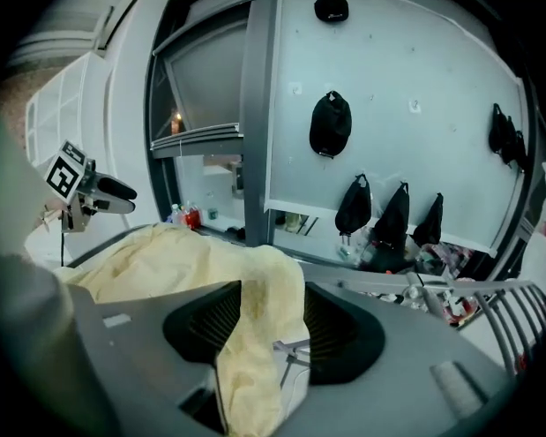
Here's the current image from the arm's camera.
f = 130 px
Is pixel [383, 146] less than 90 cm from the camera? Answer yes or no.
yes
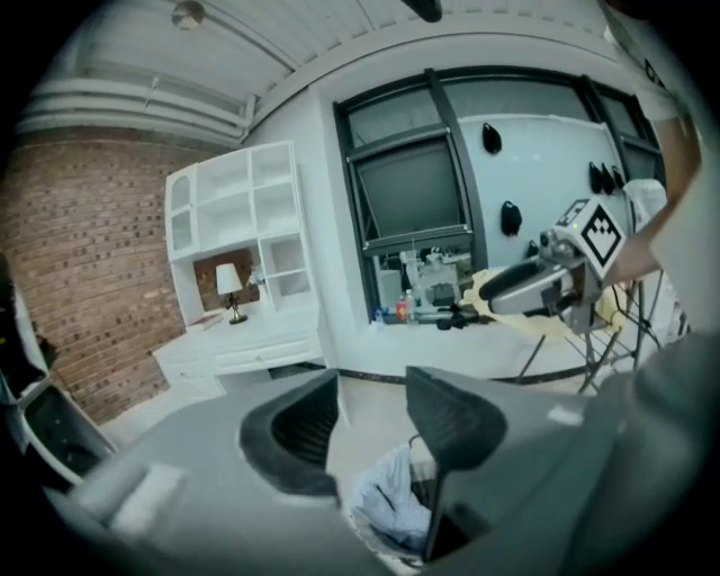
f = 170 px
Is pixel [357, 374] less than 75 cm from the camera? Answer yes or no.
no
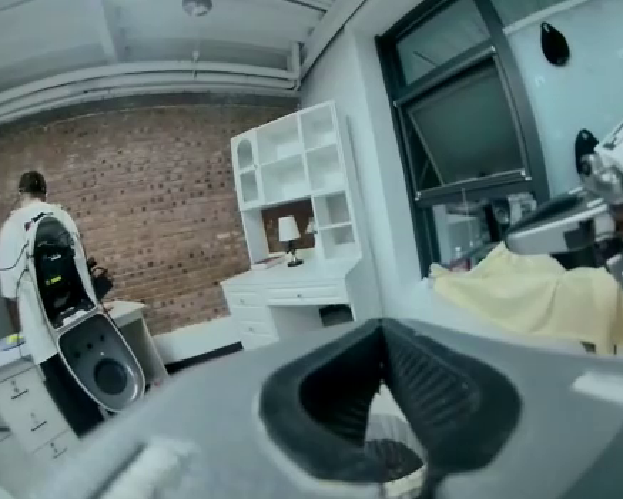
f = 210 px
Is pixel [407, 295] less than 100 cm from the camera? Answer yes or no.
no
